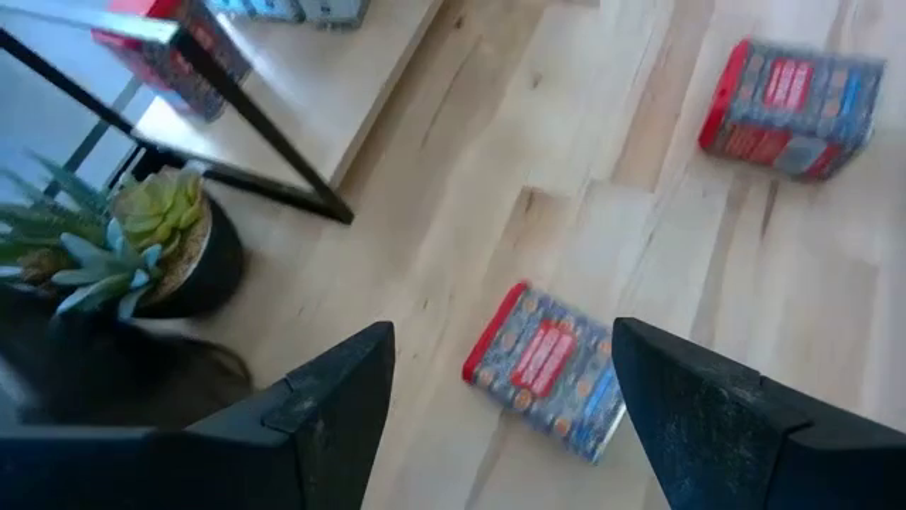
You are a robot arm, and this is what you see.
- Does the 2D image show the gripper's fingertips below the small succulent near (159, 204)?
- Yes.
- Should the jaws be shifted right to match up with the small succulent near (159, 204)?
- No.
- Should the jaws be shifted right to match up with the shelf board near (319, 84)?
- No.
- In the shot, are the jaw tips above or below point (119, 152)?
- The jaw tips appear below point (119, 152) in the shot.
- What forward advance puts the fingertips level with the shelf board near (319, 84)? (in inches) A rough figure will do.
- The shelf board near (319, 84): 11 in.
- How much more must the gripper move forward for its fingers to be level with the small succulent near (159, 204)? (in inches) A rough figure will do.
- That'd be 8 in.
